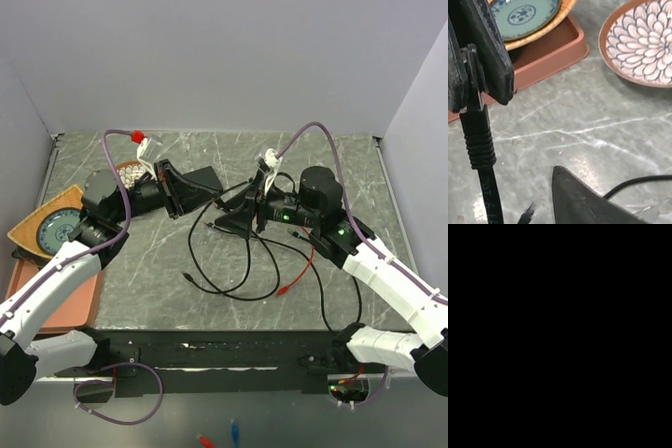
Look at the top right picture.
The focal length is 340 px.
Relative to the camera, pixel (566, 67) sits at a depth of 24in.
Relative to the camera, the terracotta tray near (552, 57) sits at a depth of 23in.
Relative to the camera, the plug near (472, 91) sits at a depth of 4in.
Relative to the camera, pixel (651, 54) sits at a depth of 23in.
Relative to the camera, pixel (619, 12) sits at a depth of 24in.
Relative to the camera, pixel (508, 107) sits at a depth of 23in.
